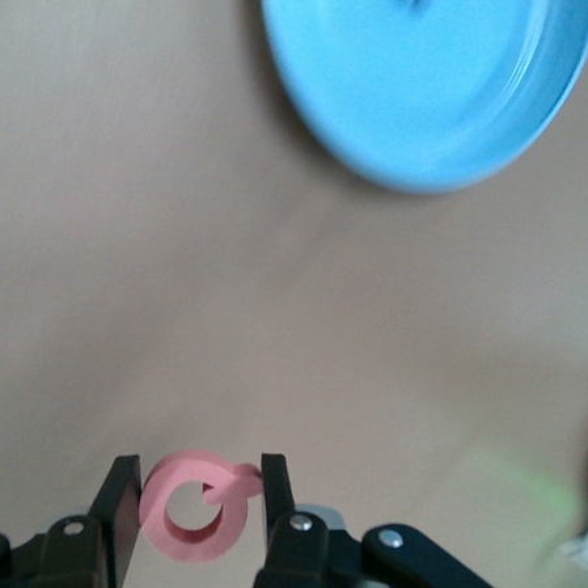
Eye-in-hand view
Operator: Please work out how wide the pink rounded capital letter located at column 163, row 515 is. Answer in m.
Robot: 0.033 meters
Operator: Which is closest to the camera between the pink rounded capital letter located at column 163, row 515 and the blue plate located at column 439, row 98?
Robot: the pink rounded capital letter
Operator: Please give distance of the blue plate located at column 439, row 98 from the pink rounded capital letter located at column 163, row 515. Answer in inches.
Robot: 9.9 inches
